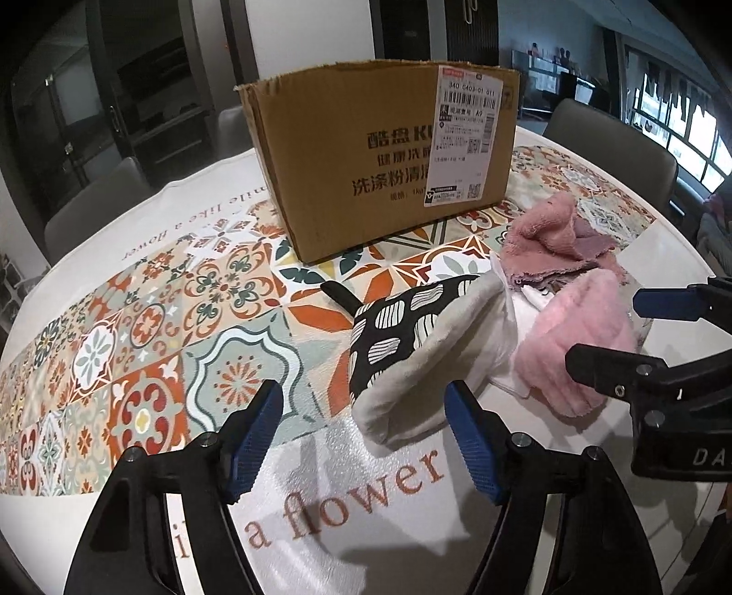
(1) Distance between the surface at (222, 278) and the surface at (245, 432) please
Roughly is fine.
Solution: 19 cm.
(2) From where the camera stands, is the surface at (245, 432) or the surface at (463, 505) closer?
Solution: The surface at (245, 432).
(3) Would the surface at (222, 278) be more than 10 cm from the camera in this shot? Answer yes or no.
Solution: Yes.
